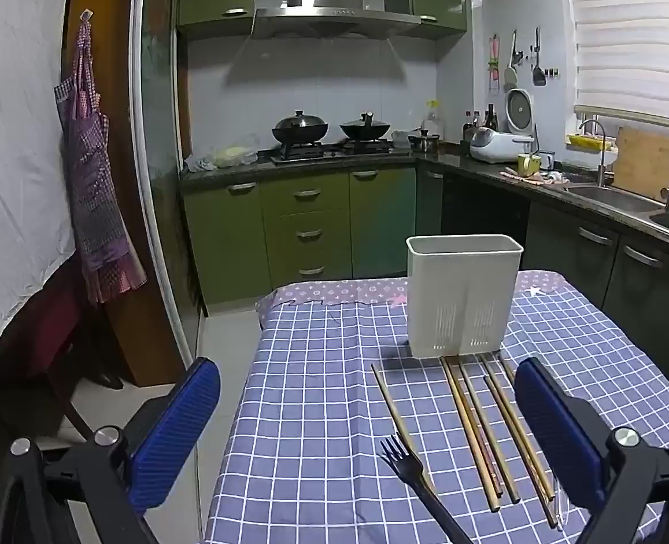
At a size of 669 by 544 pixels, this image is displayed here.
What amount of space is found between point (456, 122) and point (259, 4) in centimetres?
154.9

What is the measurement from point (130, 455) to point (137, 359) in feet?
5.206

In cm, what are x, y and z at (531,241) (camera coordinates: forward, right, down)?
(116.5, 72.0, -11.2)

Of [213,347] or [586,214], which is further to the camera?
[213,347]

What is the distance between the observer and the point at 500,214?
1314 mm

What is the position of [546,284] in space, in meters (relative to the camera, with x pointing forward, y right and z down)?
(0.634, 0.429, 0.028)

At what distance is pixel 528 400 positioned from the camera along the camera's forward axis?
0.294ft

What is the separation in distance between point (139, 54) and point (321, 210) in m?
1.225

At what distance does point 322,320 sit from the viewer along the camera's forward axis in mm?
584

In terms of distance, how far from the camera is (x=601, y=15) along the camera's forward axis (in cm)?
100.2

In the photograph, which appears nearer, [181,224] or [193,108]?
[181,224]

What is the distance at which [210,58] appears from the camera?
6.089 feet

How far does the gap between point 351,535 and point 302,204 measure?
170.7 cm

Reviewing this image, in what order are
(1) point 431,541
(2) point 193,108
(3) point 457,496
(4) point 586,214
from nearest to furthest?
(1) point 431,541 < (3) point 457,496 < (4) point 586,214 < (2) point 193,108

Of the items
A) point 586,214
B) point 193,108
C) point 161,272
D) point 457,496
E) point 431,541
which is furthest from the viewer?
point 193,108

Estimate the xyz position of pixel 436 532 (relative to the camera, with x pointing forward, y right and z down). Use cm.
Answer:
(24.3, 8.3, 23.1)

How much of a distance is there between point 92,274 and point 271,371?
103.0cm

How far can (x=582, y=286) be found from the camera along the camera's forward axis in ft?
3.103

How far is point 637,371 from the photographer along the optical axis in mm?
366

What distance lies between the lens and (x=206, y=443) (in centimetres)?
116.4

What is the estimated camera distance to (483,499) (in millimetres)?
265

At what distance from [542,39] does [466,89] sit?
67.0 centimetres

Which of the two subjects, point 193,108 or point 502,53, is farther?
point 193,108
